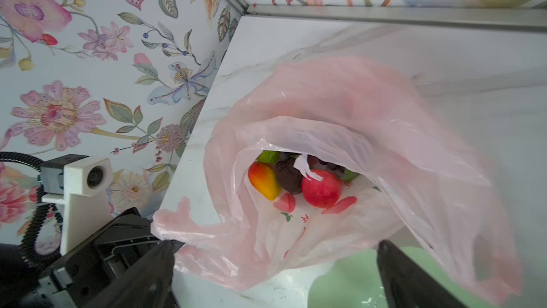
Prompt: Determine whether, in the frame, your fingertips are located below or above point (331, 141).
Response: The fingertips appear below point (331, 141) in the frame.

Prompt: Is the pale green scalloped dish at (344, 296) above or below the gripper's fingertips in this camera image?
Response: In the camera image, the pale green scalloped dish at (344, 296) is below the gripper's fingertips.

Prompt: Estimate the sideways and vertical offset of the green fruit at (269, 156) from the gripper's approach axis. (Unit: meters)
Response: The gripper should go 0.004 m left and 0.133 m down.

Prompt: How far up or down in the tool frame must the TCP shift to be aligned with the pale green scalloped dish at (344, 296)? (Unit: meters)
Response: It's 0.230 m down.

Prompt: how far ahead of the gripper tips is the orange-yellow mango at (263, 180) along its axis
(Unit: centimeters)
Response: About 25.6 cm.

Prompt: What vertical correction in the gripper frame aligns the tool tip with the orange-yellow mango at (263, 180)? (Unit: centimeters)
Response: Shift 16.7 cm down.

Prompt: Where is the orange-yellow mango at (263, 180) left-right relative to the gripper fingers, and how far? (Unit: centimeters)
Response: That's 1.4 cm left.

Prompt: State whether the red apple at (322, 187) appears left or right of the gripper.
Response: Right!

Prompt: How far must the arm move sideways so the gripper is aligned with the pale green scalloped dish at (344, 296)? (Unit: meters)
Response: Around 0.101 m right.

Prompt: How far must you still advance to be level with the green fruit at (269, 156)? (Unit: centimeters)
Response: 28.2 cm in the pointing direction.

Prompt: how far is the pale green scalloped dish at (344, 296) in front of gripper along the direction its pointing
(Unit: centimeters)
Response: 10.0 cm more.

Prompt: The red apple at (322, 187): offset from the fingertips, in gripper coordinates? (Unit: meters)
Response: The TCP reaches the red apple at (322, 187) after a tool-frame translation of 0.076 m right, 0.119 m down and 0.181 m forward.

